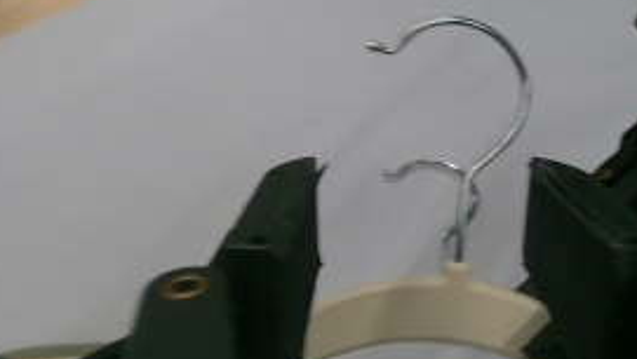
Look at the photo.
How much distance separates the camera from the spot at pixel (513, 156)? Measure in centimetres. 29.4
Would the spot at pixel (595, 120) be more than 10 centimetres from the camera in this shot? yes
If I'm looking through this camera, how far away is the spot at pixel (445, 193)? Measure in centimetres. 27.7
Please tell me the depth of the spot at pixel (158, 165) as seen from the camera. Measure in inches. 11.7
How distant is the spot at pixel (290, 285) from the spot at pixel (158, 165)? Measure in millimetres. 235
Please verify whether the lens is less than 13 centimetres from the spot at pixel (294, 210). yes
